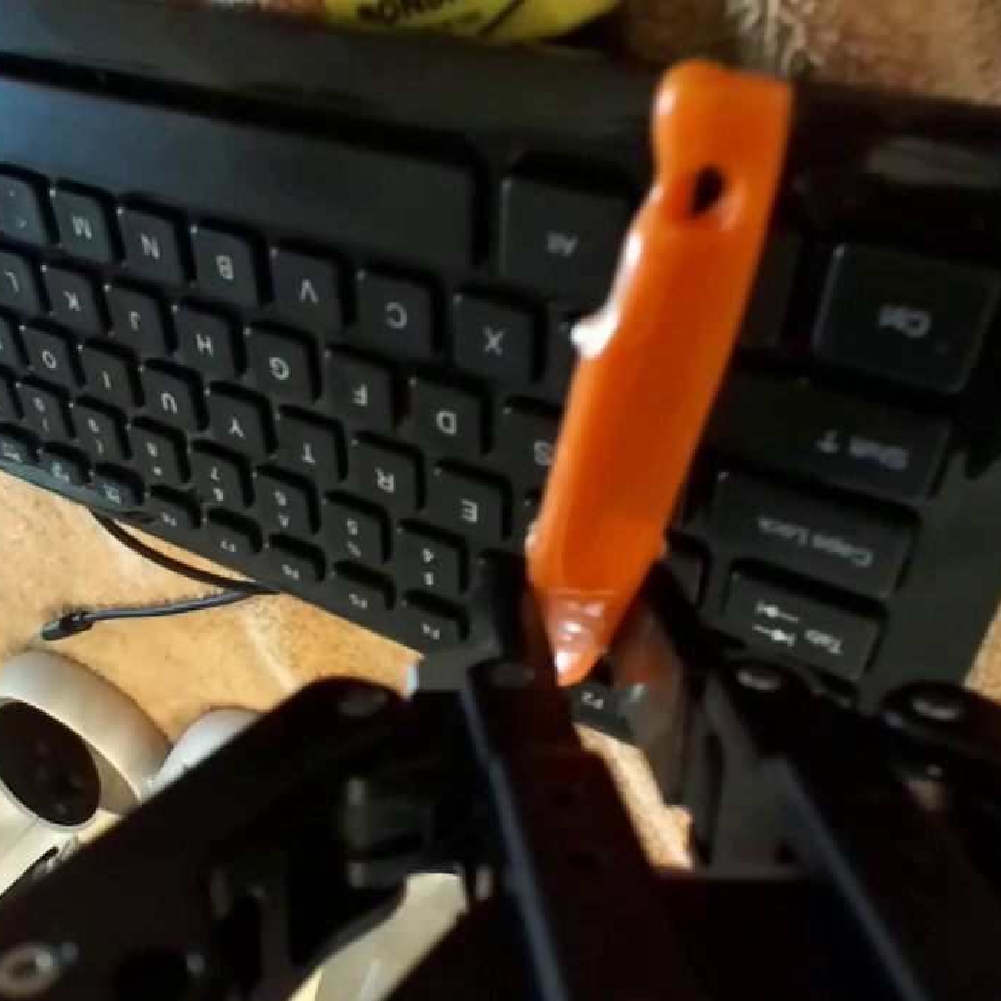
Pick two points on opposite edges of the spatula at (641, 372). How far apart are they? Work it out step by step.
True size ≈ 1.8 cm
Edges: (576, 350), (714, 398)
Apparent size = √((714 - 576)² + (398 - 350)²) = 146 px
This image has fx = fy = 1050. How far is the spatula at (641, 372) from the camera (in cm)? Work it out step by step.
Distance = focal length × true size / apparent size = 1050 × 1.8 / 146 = 12.9 cm
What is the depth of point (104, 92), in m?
0.189
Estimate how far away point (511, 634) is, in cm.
14.1
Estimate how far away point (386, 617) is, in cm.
24.0
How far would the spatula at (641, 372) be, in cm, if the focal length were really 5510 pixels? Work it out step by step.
Distance = focal length × true size / apparent size = 5510 × 1.8 / 146 = 67.9 cm
